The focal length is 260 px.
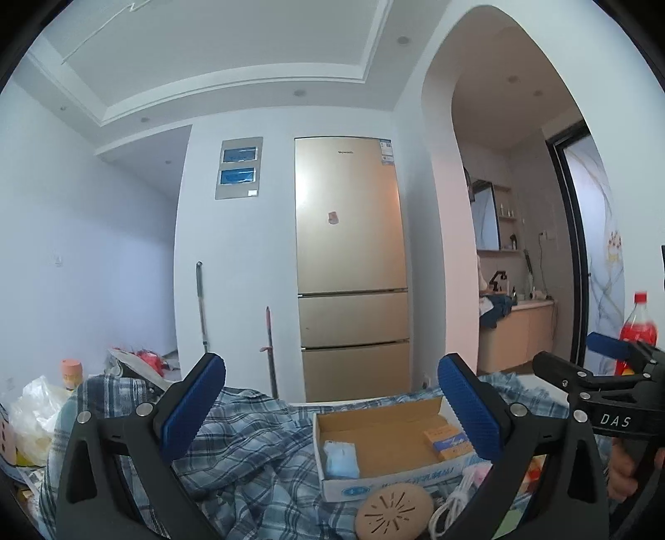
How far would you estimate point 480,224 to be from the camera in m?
1.914

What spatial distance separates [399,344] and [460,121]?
1837 mm

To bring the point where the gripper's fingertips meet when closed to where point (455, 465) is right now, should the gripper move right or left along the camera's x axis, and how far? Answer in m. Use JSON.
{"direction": "right", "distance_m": 0.148}

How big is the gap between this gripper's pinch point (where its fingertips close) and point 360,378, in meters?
1.116

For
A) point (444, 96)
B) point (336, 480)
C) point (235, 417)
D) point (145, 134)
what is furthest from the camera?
point (145, 134)

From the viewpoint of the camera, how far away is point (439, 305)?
1.371 metres

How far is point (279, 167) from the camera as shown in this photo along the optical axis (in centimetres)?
168.4

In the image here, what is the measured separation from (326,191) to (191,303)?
118.7cm

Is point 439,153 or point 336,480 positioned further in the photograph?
point 439,153

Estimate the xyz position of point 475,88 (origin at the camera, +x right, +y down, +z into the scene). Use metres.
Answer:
(1.005, -1.352, 1.199)

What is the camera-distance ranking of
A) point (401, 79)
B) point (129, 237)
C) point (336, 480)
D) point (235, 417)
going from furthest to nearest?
point (129, 237) > point (401, 79) > point (235, 417) > point (336, 480)

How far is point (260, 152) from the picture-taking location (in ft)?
5.494

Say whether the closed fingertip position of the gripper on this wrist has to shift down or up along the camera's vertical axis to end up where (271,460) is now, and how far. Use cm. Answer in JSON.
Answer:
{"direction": "down", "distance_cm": 20.6}

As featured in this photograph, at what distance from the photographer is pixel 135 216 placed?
242.4 centimetres

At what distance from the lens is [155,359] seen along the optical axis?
7.535ft

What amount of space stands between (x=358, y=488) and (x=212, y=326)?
1.626 m

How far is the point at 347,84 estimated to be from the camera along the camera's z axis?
1488mm

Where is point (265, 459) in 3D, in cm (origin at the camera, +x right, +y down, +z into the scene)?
(-8.8, 23.6, 26.7)

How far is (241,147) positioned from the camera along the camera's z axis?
166.0cm

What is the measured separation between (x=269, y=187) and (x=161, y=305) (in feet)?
8.346

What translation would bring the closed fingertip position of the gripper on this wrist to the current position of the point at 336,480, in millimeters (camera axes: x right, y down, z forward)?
(4, 175, 76)

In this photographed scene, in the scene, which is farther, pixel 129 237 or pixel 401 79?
pixel 129 237

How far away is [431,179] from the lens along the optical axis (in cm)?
135.2

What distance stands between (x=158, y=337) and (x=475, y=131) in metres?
4.348

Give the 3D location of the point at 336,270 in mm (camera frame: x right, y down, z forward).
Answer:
(20, -44, 1169)

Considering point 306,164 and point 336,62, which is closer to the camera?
point 306,164

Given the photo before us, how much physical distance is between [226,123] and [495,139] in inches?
93.67
